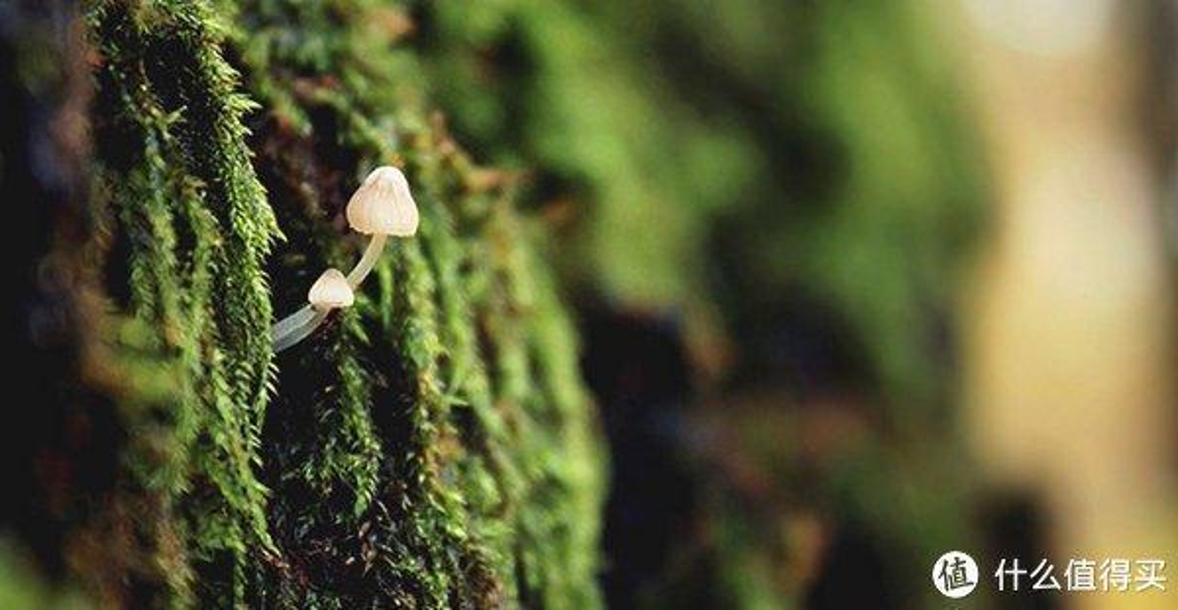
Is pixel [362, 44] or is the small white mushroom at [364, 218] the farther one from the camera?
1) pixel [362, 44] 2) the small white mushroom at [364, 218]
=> 1
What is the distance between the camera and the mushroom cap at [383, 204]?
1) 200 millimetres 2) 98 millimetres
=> 1
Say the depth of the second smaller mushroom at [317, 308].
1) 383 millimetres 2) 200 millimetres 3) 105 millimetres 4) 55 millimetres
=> 2
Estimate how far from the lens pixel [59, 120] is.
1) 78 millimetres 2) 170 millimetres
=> 2
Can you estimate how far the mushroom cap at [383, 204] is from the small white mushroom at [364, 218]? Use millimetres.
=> 3 millimetres.
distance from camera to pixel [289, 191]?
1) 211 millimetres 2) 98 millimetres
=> 1
